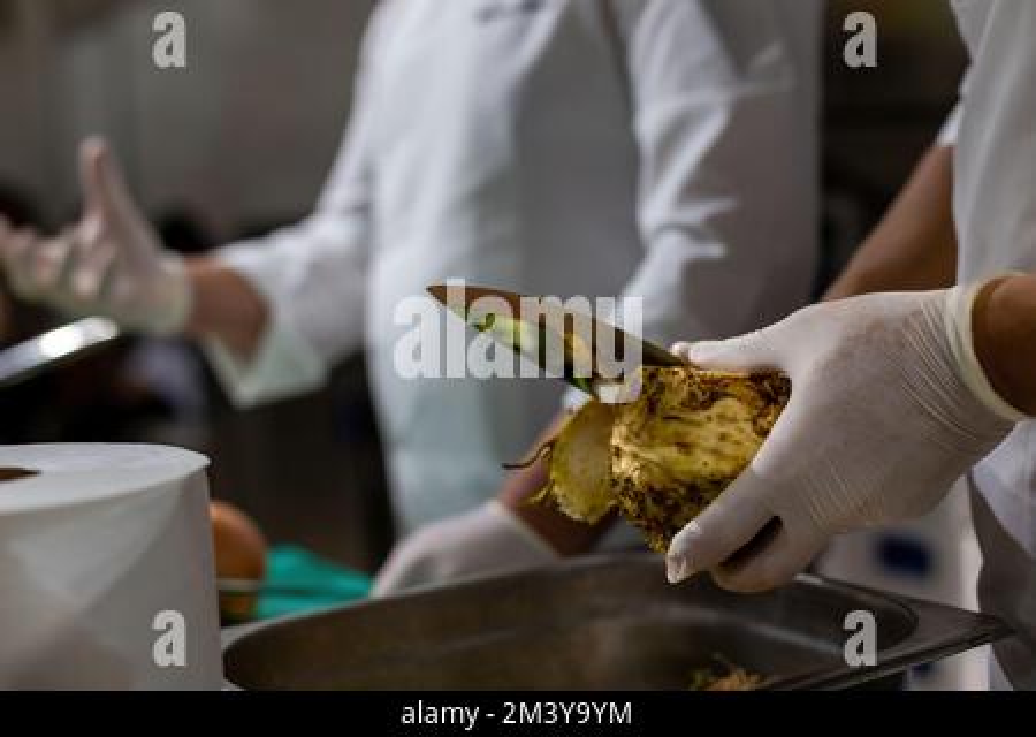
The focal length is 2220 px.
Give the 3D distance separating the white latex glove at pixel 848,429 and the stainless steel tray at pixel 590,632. Around 25.6 cm.
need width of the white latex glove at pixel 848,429 roughly 10.3 cm
